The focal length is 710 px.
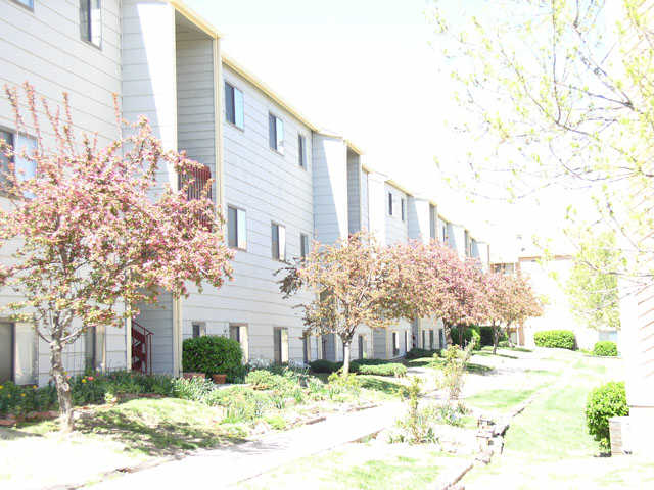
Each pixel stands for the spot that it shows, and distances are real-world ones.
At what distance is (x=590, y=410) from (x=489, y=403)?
7.68m

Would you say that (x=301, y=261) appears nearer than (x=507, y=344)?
Yes

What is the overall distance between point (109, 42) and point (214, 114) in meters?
4.08

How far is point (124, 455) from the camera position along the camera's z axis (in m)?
10.5

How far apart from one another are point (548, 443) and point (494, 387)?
11.6 metres

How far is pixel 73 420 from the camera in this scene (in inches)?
448

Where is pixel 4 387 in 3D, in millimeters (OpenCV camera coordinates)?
(-5698, 2519, 12633)

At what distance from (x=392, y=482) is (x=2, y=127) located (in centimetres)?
985

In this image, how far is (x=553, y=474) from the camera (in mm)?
9555

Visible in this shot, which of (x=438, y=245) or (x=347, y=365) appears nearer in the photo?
(x=347, y=365)

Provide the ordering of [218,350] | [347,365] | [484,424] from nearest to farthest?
[484,424] → [218,350] → [347,365]

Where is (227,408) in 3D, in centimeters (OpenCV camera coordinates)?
(-212, 349, 1521)

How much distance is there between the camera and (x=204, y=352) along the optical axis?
1891 centimetres

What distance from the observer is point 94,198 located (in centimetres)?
1091

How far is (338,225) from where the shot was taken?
31203 mm

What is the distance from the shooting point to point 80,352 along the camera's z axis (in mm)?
15234

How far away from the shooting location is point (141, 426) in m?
12.5

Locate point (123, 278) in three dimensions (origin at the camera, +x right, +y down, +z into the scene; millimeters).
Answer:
(-3211, 523, 11258)

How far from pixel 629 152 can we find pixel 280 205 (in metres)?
21.3

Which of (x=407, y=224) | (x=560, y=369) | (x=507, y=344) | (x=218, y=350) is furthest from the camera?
(x=507, y=344)

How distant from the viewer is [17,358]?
533 inches

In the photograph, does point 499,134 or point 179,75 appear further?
point 179,75

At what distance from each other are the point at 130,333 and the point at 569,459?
1036cm
